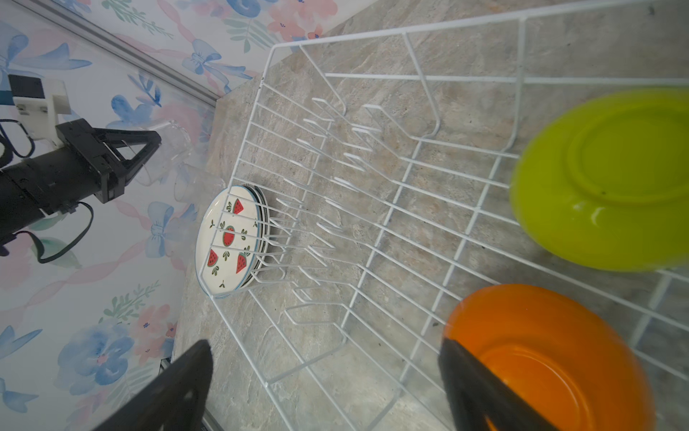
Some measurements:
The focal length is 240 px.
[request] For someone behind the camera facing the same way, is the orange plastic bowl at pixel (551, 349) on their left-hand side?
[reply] No.
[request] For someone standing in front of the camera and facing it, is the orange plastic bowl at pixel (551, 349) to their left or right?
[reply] Left.
